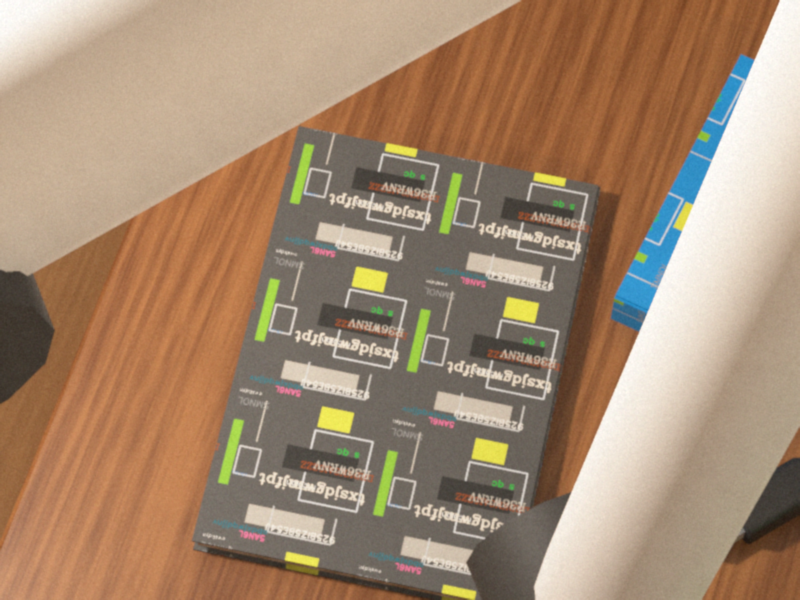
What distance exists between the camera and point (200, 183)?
48.47 inches

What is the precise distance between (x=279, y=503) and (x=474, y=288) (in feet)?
0.38

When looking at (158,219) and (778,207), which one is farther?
(158,219)

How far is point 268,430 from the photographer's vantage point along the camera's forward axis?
1.18 meters

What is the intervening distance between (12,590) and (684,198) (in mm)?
296

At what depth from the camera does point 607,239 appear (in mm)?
1223

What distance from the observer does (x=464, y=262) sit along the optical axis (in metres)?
1.21

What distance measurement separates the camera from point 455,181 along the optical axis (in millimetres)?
1221

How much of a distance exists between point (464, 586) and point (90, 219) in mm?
581

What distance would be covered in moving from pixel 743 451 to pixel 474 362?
377 millimetres

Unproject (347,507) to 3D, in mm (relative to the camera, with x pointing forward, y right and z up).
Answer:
(1166, -20, -77)

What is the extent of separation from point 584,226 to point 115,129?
25.63 inches

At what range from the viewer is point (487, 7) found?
563 mm

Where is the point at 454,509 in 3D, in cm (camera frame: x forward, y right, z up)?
(116.6, 2.0, -7.8)

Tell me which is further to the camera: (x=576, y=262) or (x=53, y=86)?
(x=576, y=262)

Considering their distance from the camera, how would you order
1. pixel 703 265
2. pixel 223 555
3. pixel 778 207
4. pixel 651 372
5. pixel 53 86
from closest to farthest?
pixel 53 86 < pixel 778 207 < pixel 703 265 < pixel 651 372 < pixel 223 555

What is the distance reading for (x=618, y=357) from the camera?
3.946ft

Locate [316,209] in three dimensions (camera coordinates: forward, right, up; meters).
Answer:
(1.215, -0.032, 0.035)

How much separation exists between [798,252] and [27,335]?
7.72 inches

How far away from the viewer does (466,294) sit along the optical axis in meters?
1.20

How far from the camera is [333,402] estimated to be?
1183 millimetres

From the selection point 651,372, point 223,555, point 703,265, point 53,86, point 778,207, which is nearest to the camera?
point 53,86

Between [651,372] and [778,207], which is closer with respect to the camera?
[778,207]
